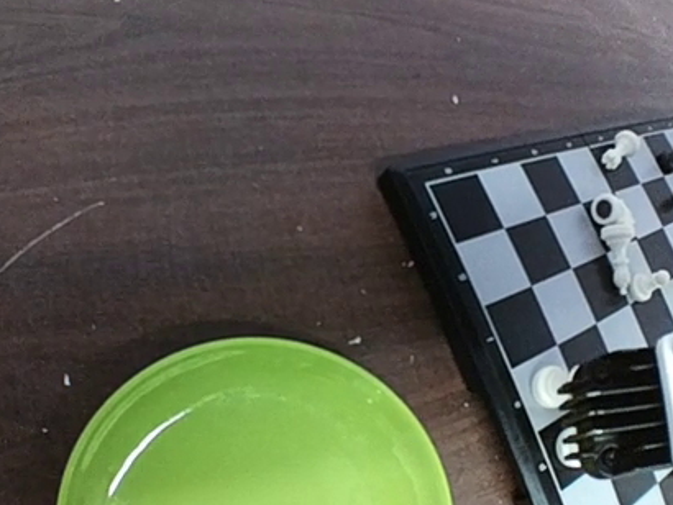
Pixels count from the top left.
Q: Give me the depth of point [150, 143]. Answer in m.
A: About 0.241 meters from the camera.
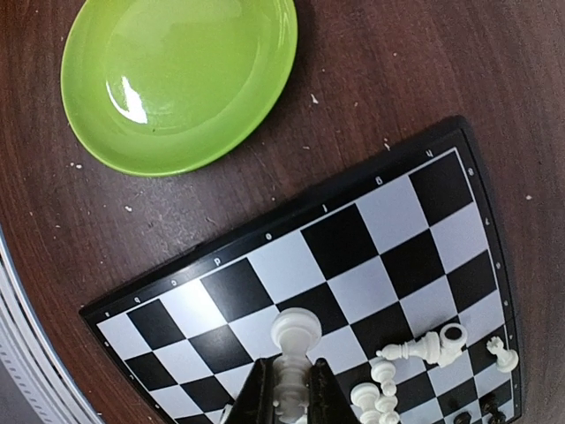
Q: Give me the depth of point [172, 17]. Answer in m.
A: About 0.147 meters from the camera.
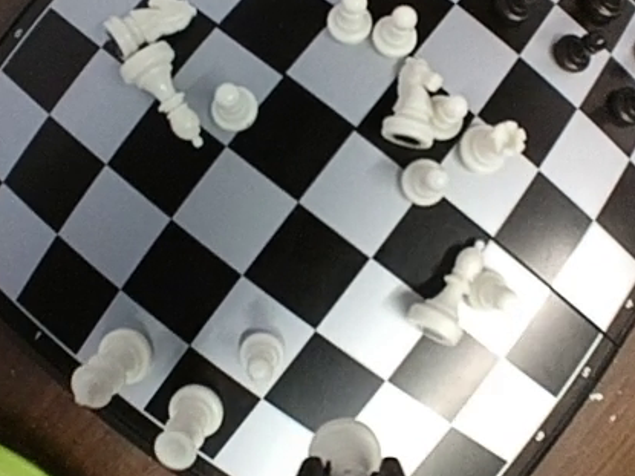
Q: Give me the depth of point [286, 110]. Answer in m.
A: About 0.175 meters from the camera.
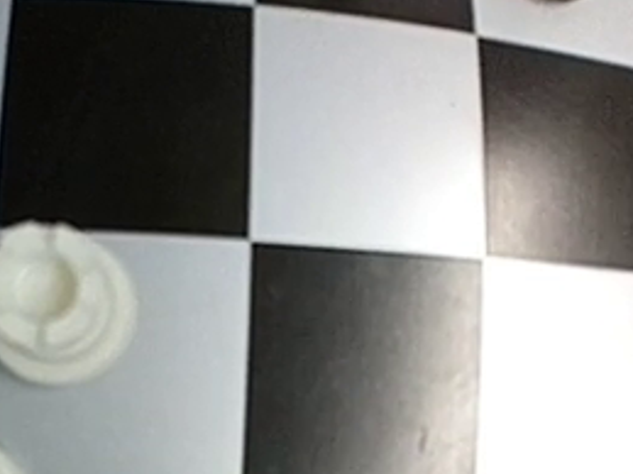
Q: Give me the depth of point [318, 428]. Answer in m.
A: About 0.099 meters from the camera.
